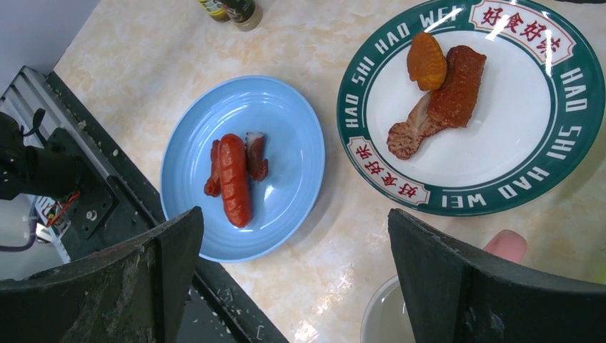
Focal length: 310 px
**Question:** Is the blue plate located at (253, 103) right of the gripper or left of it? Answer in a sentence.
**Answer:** From the hand's current position, the blue plate located at (253, 103) is to the left.

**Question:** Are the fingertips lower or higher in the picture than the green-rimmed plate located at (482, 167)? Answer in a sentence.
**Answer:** In the picture, the fingertips appear lower than the green-rimmed plate located at (482, 167).

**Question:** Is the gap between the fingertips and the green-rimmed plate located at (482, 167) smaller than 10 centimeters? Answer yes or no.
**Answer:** No

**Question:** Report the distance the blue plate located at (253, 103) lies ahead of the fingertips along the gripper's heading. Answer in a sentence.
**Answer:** In the pointing direction, the distance still to close between the jaws and the blue plate located at (253, 103) is 20.6 centimeters.

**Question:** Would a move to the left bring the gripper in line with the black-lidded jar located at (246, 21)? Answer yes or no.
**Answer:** Yes

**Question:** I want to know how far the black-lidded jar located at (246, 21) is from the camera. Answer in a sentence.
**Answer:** The black-lidded jar located at (246, 21) sits 37.7 centimeters from the camera.

